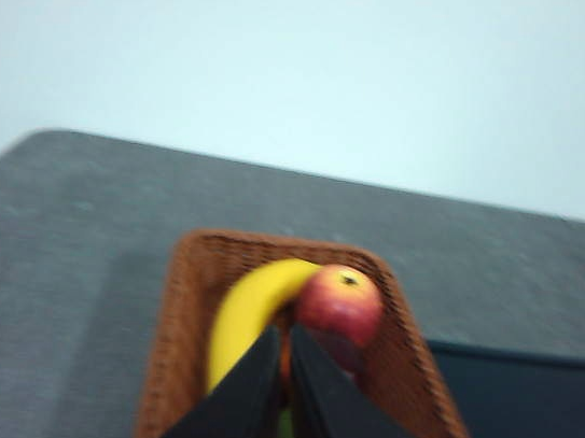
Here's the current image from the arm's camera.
Euclidean distance the yellow banana seen at 250,310 to the spot at pixel 387,237 (inches): 12.1
the spot at pixel 582,33 camera range (inches): 26.4
depth at the yellow banana seen at 250,310 (inches): 14.5
camera range gap the spot at pixel 19,178 over the spot at pixel 301,294 (inches): 6.6
the spot at pixel 412,410 distance from lens (inches): 13.1
the spot at pixel 247,165 depth value (inches): 29.1
